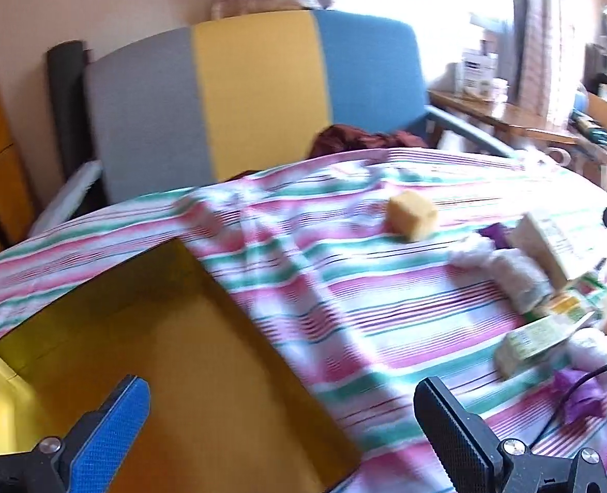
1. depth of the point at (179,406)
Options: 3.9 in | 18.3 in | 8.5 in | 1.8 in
8.5 in
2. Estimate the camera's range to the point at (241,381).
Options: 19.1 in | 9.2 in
9.2 in
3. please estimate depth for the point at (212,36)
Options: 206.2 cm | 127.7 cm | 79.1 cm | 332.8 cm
79.1 cm
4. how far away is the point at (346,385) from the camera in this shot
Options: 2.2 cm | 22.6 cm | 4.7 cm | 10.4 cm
22.6 cm
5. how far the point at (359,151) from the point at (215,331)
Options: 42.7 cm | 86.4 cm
42.7 cm
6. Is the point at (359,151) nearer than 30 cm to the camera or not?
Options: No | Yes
No
